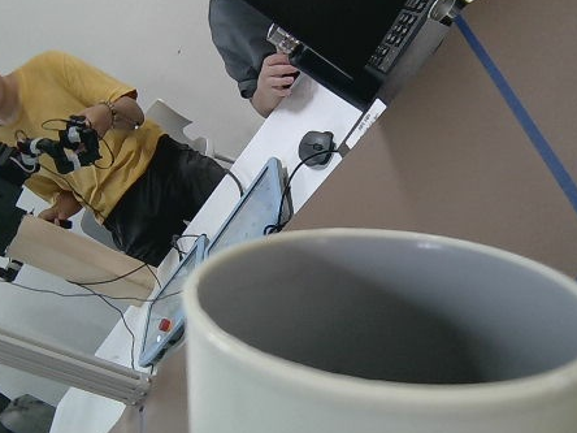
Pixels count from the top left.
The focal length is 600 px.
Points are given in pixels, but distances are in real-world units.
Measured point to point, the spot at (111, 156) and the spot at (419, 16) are 128 cm apart.
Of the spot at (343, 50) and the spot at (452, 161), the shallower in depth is the spot at (452, 161).
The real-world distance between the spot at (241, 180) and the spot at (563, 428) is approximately 143 cm.
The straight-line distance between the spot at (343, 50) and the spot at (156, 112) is 147 cm.
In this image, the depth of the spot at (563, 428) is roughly 9 cm.
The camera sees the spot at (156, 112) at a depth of 215 cm.
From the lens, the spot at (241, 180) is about 150 cm away.
